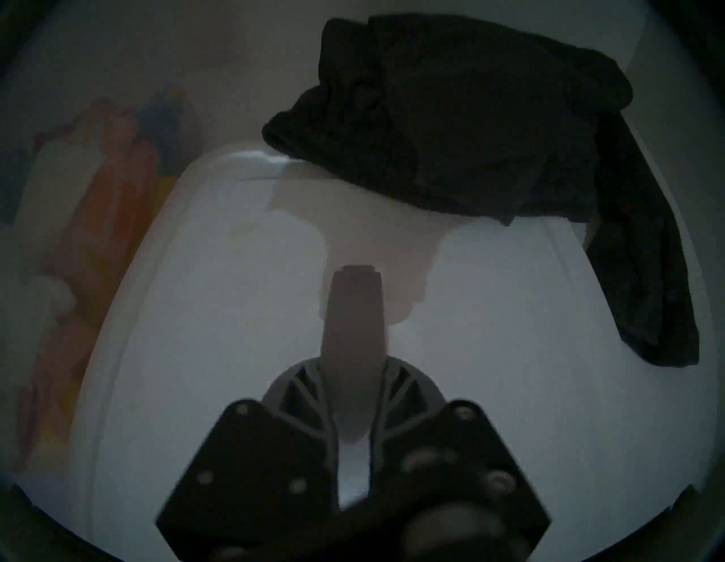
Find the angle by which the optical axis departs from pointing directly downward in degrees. ~25 deg.
